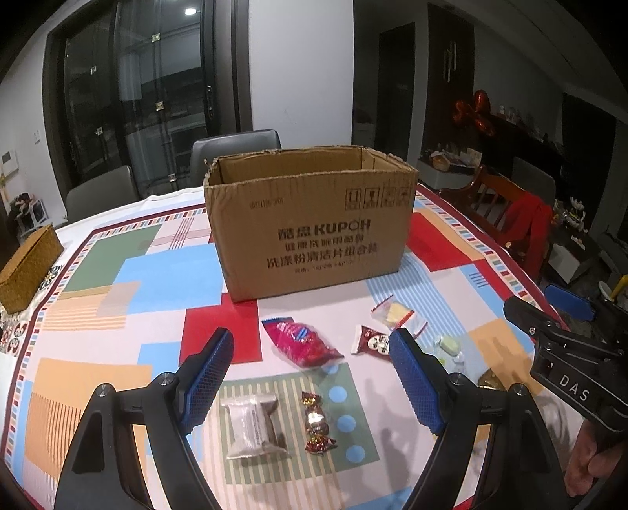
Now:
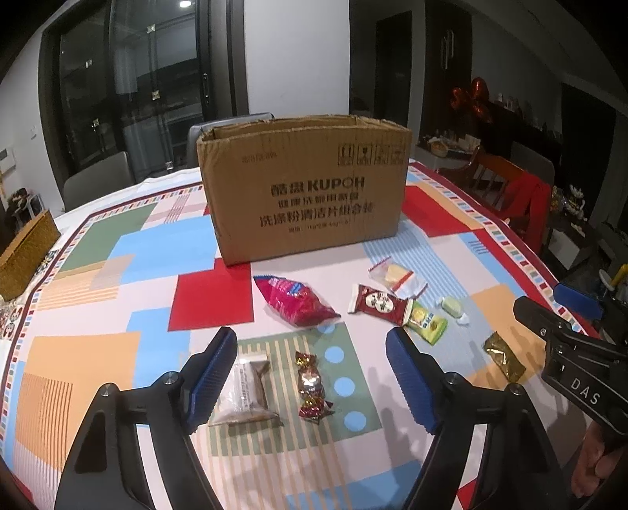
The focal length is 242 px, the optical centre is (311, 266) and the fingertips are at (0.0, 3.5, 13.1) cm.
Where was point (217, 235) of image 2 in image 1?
[224, 273]
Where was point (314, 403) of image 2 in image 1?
[319, 440]
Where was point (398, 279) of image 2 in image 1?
[399, 319]
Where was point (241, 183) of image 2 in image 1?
[249, 228]
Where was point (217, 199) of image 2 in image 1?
[225, 242]
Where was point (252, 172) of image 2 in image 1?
[260, 217]
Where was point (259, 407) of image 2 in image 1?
[270, 444]
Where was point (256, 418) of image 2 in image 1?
[267, 453]
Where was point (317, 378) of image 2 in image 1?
[322, 418]
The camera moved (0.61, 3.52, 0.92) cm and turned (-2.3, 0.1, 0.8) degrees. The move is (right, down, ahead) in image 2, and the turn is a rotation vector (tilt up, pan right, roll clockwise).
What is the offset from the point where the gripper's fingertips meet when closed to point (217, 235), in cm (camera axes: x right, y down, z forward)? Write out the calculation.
Same point in image 1: (224, 273)
Lens distortion: too large to triangulate
Depth ≈ 25.2 cm
Right of the camera ≈ -10.3 cm
Down from the camera ≈ -3.5 cm
Offset = (right, down, depth) − fingertips = (-10.3, -3.5, 25.2) − (0.0, 3.5, 13.1) = (-10.3, -7.0, 12.1) cm
Between the fingers? no
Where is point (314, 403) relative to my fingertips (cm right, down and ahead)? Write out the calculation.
Same point in image 1: (319, 440)
Lens distortion: too large to triangulate
Depth ≈ 15.8 cm
Right of the camera ≈ 0.2 cm
Down from the camera ≈ 10.1 cm
Offset = (right, down, depth) − fingertips = (0.2, 10.1, 15.8) − (0.0, 3.5, 13.1) = (0.2, 6.6, 2.7) cm
Between the fingers? no
